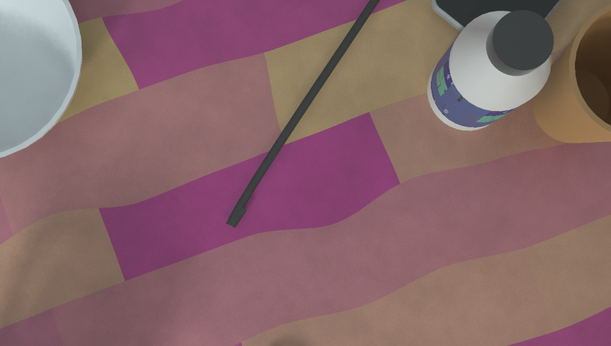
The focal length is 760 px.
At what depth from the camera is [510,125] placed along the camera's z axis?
49.5 cm

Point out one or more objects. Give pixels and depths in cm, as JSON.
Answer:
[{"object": "bottle", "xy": [491, 68], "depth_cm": 38.8}]

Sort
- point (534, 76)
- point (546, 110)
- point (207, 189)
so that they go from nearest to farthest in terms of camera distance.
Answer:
point (534, 76) < point (546, 110) < point (207, 189)

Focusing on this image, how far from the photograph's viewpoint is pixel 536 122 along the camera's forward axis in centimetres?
49.6

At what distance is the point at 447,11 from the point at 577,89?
0.416ft

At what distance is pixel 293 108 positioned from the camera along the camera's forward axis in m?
0.496

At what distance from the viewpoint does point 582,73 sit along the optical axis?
494mm

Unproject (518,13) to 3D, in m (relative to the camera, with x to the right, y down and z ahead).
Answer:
(0.104, -0.078, 0.372)

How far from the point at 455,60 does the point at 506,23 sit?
0.140ft

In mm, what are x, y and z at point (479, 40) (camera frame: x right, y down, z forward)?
(90, -68, 393)

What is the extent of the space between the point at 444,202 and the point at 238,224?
133mm

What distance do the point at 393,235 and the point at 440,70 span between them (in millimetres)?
111

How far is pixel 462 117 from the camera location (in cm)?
45.8

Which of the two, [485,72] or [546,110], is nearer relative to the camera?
[485,72]

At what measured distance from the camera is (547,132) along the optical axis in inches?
19.37

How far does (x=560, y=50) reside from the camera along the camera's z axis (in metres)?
0.500

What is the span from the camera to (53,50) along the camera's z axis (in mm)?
492

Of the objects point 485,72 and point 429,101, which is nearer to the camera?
point 485,72
